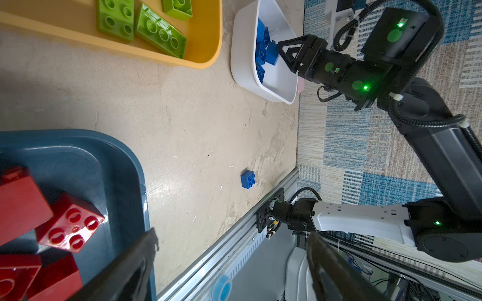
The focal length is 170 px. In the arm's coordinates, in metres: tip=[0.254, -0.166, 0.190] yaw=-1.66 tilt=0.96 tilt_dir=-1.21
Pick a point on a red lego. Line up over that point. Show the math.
Red lego: pixel (66, 233)
Spot straight below the gripper: (145, 195)
Gap right in the image ≈ -0.052 m
Gap up in the image ≈ -0.023 m
Image right, in the arm's axes = (cos(yaw), sin(yaw)) = (cos(-1.66), sin(-1.66)) = (-0.089, -0.996)
Image up, in the arm's axes = (-sin(yaw), cos(yaw)) = (0.996, -0.089)
Move = gap right × image right + gap up × image up = -0.052 × (-0.089, -0.996) + (-0.023) × (0.996, -0.089) = (-0.018, 0.054) m
Target = tip + move = (0.254, -0.166) + (-0.018, 0.054) = (0.236, -0.112) m
Length of the move = √((-0.018)² + 0.054²) = 0.057 m
Lined up to begin with (within 0.02 m)? 0.057 ≥ 0.02, so no
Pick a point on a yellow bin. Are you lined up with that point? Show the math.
Yellow bin: pixel (64, 19)
Spot straight below the gripper: (145, 195)
Gap right in the image ≈ -0.037 m
Gap up in the image ≈ 0.151 m
Image right, in the arm's axes = (cos(yaw), sin(yaw)) = (cos(-1.66), sin(-1.66)) = (-0.089, -0.996)
Image up, in the arm's axes = (-sin(yaw), cos(yaw)) = (0.996, -0.089)
Move = gap right × image right + gap up × image up = -0.037 × (-0.089, -0.996) + 0.151 × (0.996, -0.089) = (0.154, 0.023) m
Target = tip + move = (0.254, -0.166) + (0.154, 0.023) = (0.408, -0.143) m
Length of the move = √(0.154² + 0.023²) = 0.156 m
Lined up (within 0.02 m)? 0.156 ≥ 0.02, so no
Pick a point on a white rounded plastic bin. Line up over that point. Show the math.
White rounded plastic bin: pixel (245, 31)
Spot straight below the gripper: (145, 195)
Gap right in the image ≈ 0.202 m
Gap up in the image ≈ 0.223 m
Image right, in the arm's axes = (cos(yaw), sin(yaw)) = (cos(-1.66), sin(-1.66)) = (-0.089, -0.996)
Image up, in the arm's axes = (-sin(yaw), cos(yaw)) = (0.996, -0.089)
Move = gap right × image right + gap up × image up = 0.202 × (-0.089, -0.996) + 0.223 × (0.996, -0.089) = (0.204, -0.221) m
Target = tip + move = (0.254, -0.166) + (0.204, -0.221) = (0.458, -0.387) m
Length of the move = √(0.204² + (-0.221)²) = 0.301 m
Lined up to begin with (within 0.02 m)? 0.301 ≥ 0.02, so no
